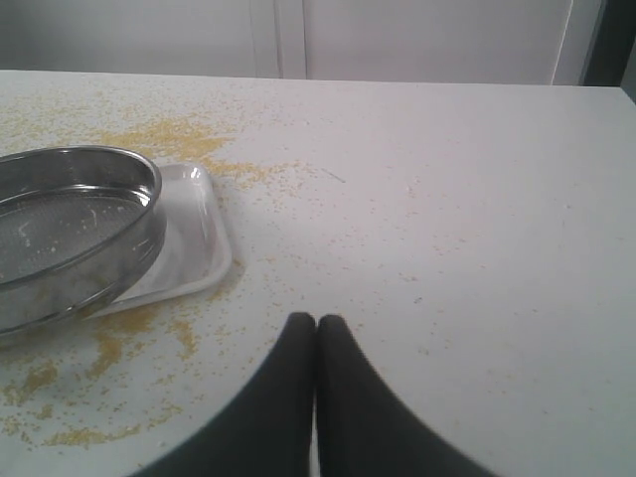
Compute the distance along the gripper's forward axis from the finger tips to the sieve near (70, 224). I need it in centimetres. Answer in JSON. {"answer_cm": 30.2}
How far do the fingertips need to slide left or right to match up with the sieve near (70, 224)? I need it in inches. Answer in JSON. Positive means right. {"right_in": -8.3}
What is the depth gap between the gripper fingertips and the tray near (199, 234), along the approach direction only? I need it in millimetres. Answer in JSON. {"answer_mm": 290}
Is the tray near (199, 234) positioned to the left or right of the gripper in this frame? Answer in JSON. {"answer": "left"}
